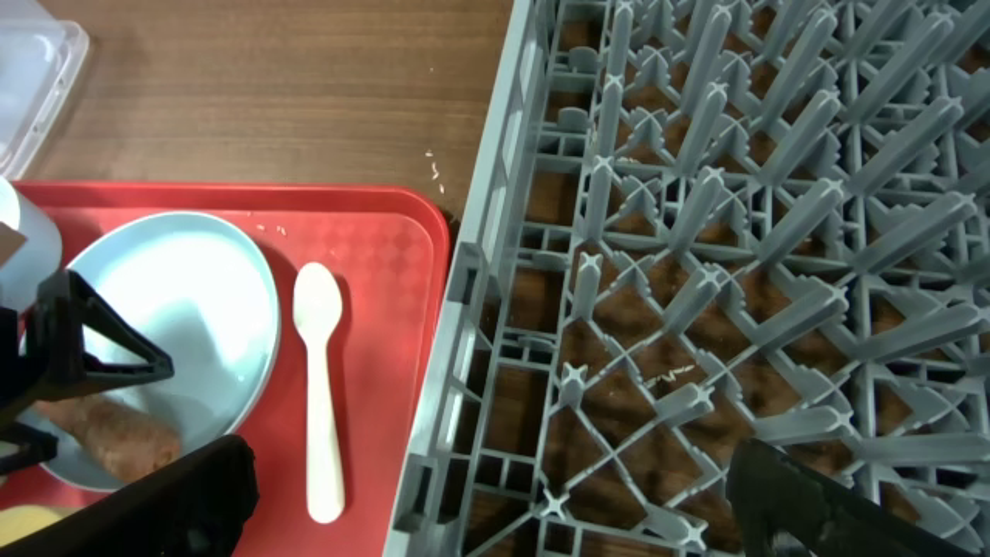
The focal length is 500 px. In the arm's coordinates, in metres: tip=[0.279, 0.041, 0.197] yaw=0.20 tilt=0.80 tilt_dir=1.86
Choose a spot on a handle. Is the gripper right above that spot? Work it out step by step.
Handle: at (325, 472)
Where the gripper would land: (526, 468)
Offset right in the image ≈ -0.118 m
Offset up in the image ≈ -0.003 m
Image right, in the arm's axes = (cos(yaw), sin(yaw)) = (cos(0.20), sin(0.20)) = (0.980, 0.199)
Image up, in the arm's axes = (-sin(yaw), cos(yaw)) = (-0.199, 0.980)
Move = offset right * image right + offset up * image up = -0.118 * (0.980, 0.199) + (-0.003) * (-0.199, 0.980) = (-0.115, -0.026) m
New position = tip + move = (0.279, 0.041) + (-0.115, -0.026) = (0.164, 0.015) m
Length of the move = sqrt((-0.115)^2 + (-0.026)^2) = 0.118 m
Lined up (within 0.02 m)? 0.118 >= 0.02, so no
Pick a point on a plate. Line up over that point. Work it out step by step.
Plate: at (177, 269)
Where the gripper would land: (526, 468)
Offset right in the image ≈ -0.250 m
Offset up in the image ≈ 0.133 m
Image right, in the arm's axes = (cos(yaw), sin(yaw)) = (cos(0.20), sin(0.20)) = (0.980, 0.199)
Image up, in the arm's axes = (-sin(yaw), cos(yaw)) = (-0.199, 0.980)
Move = offset right * image right + offset up * image up = -0.250 * (0.980, 0.199) + 0.133 * (-0.199, 0.980) = (-0.271, 0.081) m
New position = tip + move = (0.279, 0.041) + (-0.271, 0.081) = (0.008, 0.122) m
Length of the move = sqrt((-0.271)^2 + 0.081^2) = 0.283 m
Already lined up (within 0.02 m)? 0.283 >= 0.02, so no
